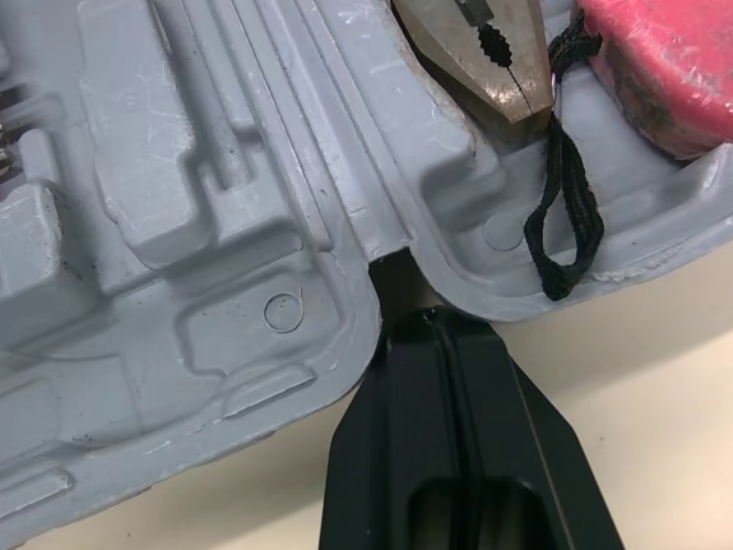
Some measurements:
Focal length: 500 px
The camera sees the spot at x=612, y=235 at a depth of 0.09m.
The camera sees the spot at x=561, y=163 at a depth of 0.10m.
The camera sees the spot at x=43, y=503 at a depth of 0.08m.
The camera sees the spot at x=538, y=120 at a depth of 0.10m.
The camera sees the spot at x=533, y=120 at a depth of 0.09m.
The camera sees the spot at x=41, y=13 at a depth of 0.13m.
